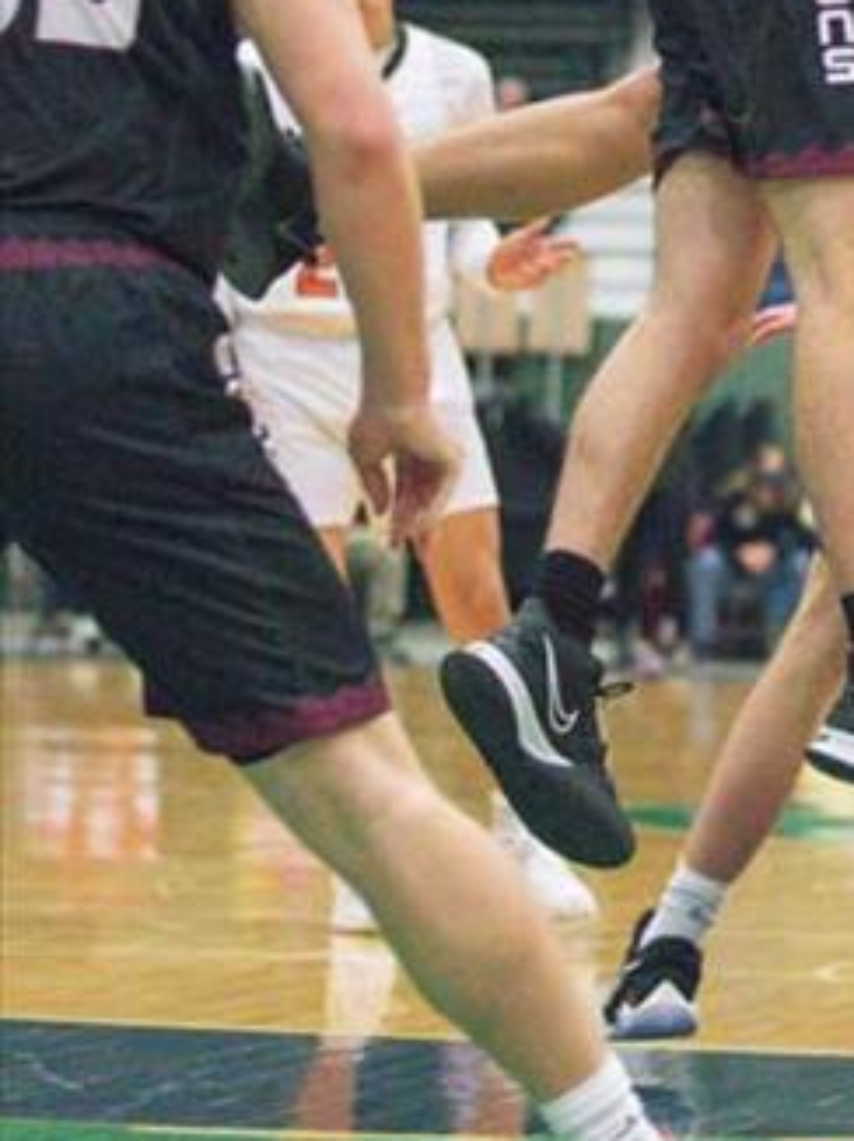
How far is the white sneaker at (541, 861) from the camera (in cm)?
981.2
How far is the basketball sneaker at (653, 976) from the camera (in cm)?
663.7
